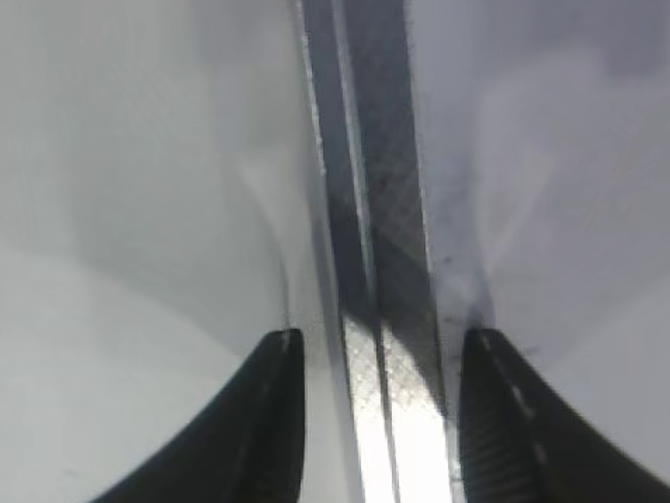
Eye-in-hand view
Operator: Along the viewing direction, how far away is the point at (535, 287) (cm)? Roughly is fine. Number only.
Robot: 13
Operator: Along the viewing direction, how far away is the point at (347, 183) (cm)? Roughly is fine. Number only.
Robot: 12
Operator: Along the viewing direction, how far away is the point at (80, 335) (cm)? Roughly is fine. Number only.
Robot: 13
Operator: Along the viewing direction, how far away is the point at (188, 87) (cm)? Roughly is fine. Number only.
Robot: 11
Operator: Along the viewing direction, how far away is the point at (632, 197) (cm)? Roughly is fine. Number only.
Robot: 12
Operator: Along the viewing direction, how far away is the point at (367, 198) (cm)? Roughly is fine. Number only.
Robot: 12
